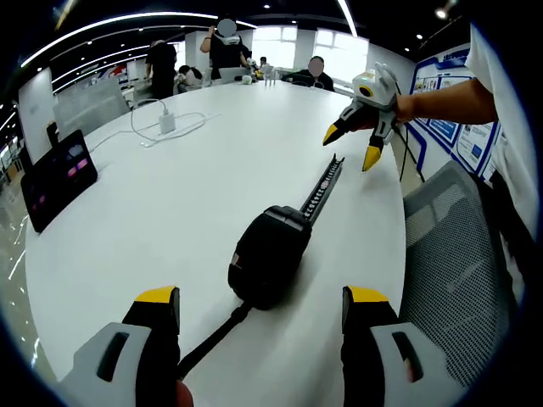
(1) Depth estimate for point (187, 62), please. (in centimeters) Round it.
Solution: 384 cm
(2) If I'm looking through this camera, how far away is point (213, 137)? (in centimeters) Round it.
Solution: 40 cm
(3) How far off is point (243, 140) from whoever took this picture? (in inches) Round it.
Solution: 16 in
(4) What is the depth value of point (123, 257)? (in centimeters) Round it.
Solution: 17 cm
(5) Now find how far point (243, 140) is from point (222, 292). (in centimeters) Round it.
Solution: 34 cm
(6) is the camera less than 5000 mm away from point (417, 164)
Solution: Yes
